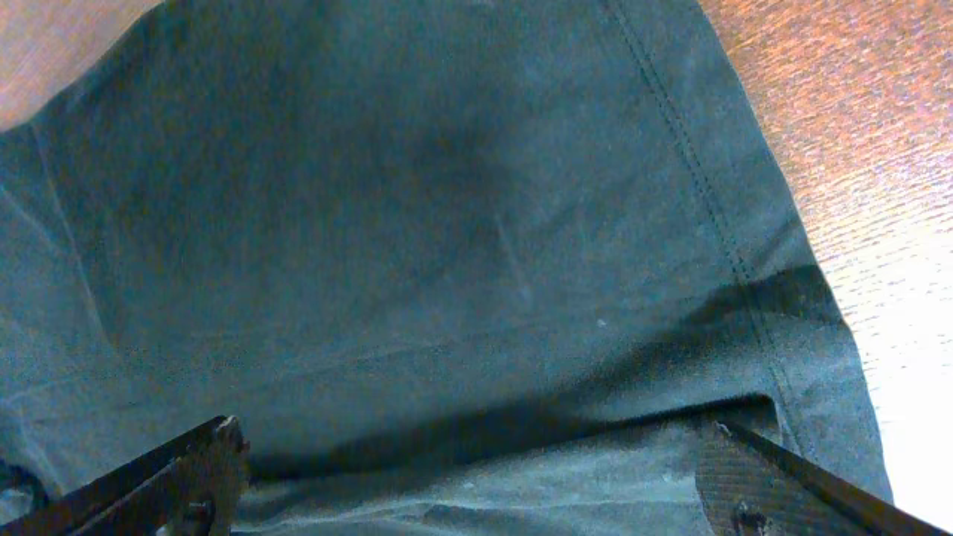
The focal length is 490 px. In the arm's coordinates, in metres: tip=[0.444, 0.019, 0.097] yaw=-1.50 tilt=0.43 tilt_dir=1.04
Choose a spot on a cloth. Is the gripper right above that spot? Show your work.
Cloth: pixel (402, 228)
Going straight down, the gripper lands at: (566, 308)
Error right in the picture ≈ -0.072 m
Error up in the picture ≈ 0.028 m
Picture right, in the arm's axes = (cos(yaw), sin(yaw)) = (cos(-1.50), sin(-1.50)) = (0.071, -0.997)
Picture up, in the arm's axes = (-sin(yaw), cos(yaw)) = (0.997, 0.071)
Move = error right × picture right + error up × picture up = -0.072 × (0.071, -0.997) + 0.028 × (0.997, 0.071) = (0.023, 0.074) m
Goal = tip + move = (0.444, 0.019) + (0.023, 0.074) = (0.467, 0.093) m
Distance to move = √(0.023² + 0.074²) = 0.077 m
Lined up (within 0.02 m)? 0.077 ≥ 0.02, so no
